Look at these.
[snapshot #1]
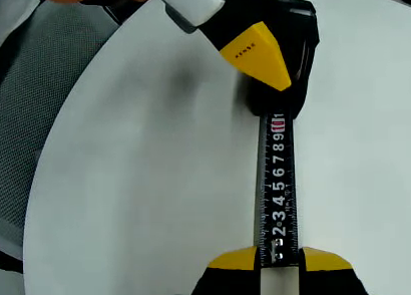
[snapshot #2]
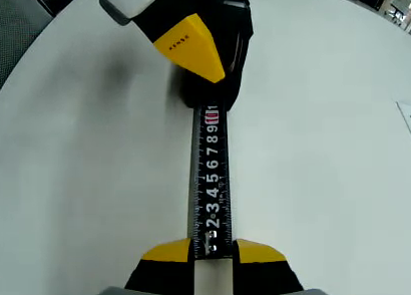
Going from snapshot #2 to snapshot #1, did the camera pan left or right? Left
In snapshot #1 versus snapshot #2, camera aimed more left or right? Left
